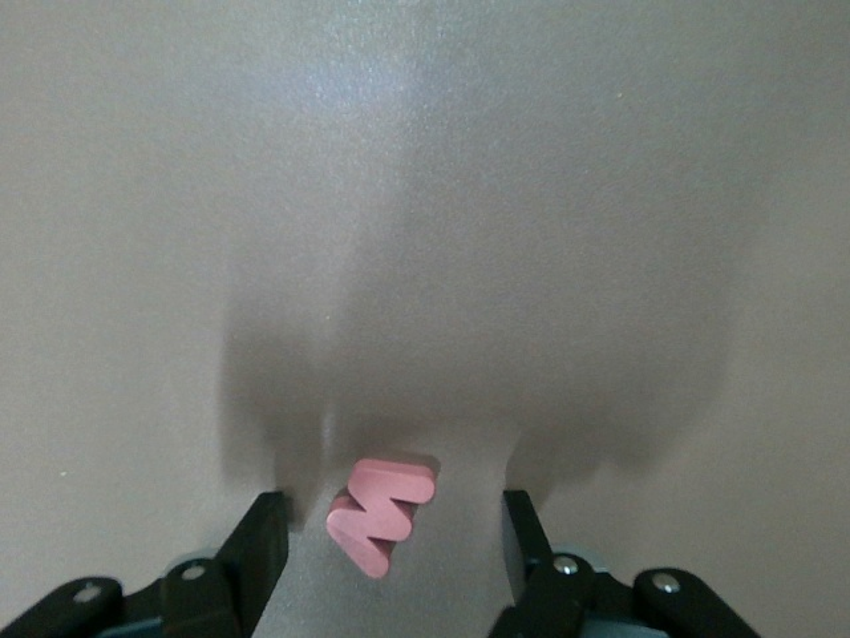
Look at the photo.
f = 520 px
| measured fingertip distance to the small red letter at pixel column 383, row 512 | 0.012 meters |
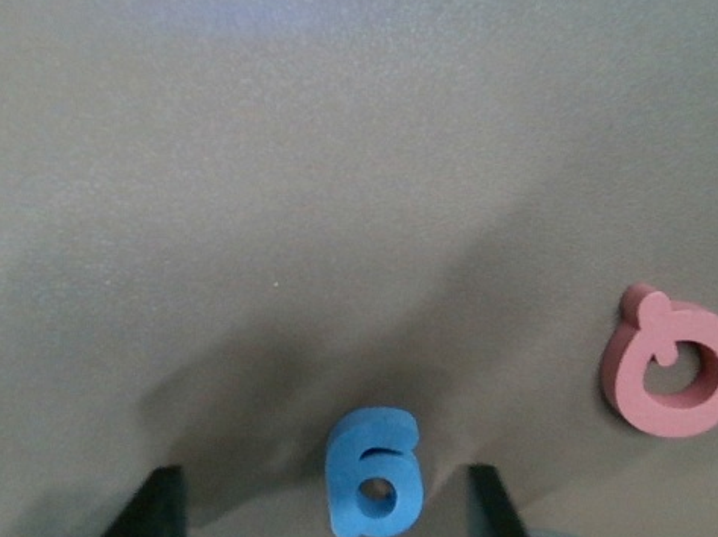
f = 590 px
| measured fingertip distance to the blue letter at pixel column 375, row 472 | 0.027 meters |
